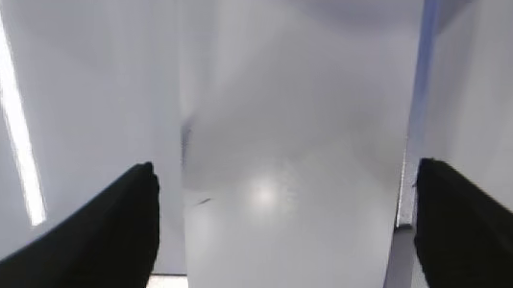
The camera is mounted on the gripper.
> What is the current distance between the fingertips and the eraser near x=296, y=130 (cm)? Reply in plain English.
Measured at the fingertips, my distance to the eraser near x=296, y=130 is 1.7 centimeters.
